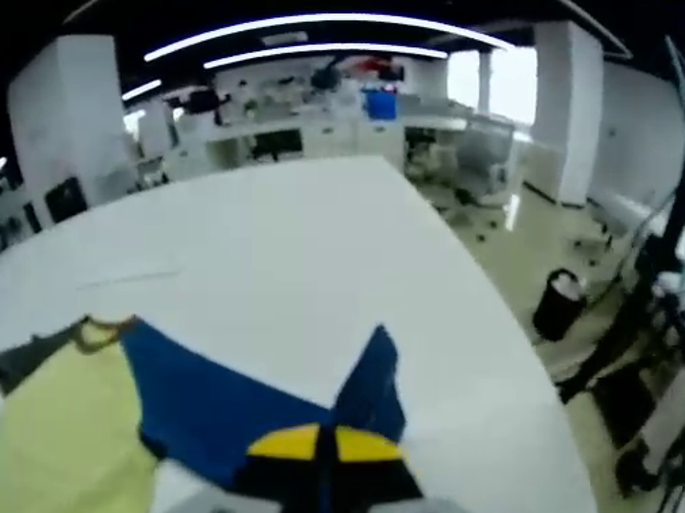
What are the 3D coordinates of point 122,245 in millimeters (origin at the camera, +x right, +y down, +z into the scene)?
(-500, -44, 514)

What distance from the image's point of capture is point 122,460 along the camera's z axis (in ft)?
0.48

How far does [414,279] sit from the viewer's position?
368 millimetres

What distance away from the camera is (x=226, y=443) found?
18.0cm

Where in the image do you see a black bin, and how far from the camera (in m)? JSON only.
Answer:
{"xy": [553, 303], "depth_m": 1.085}

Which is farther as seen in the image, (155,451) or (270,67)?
(270,67)

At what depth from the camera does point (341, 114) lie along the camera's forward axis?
2147 millimetres

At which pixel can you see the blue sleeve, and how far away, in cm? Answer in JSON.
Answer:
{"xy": [226, 398], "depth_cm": 22.1}

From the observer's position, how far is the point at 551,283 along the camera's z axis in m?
1.10

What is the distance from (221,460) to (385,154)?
2.34 metres

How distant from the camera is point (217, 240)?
48.4 cm

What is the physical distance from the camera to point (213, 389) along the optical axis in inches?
8.99

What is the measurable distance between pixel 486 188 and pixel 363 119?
3.546 ft

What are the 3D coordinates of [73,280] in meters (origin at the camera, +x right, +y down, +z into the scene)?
(-0.575, 0.026, 0.410)

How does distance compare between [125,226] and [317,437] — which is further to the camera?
[125,226]

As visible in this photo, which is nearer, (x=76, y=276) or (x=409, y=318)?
(x=409, y=318)

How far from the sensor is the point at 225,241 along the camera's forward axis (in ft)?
1.57

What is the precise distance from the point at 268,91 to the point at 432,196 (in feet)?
15.54

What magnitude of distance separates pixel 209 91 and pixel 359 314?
4.48 metres
